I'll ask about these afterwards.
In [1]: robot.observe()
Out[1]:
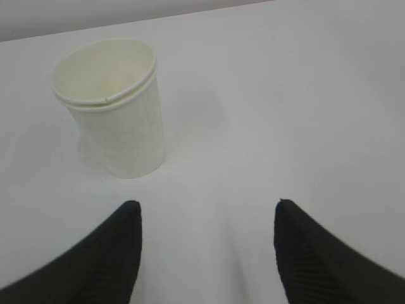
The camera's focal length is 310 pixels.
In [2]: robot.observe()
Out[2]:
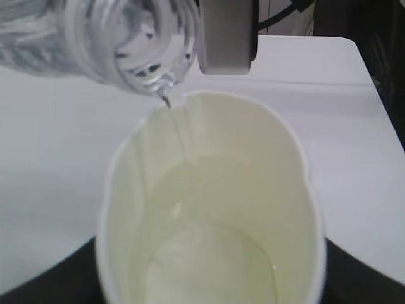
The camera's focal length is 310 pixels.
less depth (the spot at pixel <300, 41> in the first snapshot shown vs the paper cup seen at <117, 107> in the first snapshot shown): paper cup seen at <117, 107> in the first snapshot shown
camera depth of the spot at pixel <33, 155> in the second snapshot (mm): 302
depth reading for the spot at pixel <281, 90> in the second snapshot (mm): 381
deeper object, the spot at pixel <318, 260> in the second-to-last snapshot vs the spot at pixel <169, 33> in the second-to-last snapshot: spot at pixel <169, 33> in the second-to-last snapshot
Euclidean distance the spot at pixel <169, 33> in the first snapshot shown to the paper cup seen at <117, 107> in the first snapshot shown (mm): 263
